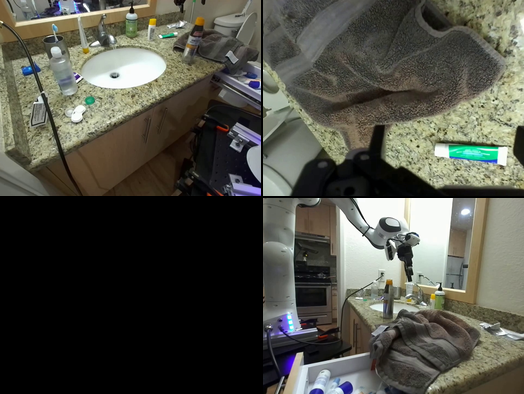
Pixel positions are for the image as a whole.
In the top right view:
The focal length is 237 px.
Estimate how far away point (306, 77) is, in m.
0.43
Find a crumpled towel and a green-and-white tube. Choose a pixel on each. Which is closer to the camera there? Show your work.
Crumpled towel: at (382, 46), depth: about 34.2 cm
Green-and-white tube: at (472, 152), depth: about 40.5 cm
Compare the depths: 34.2 < 40.5
Answer: crumpled towel
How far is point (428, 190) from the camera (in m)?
0.09
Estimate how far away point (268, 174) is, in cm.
94.0
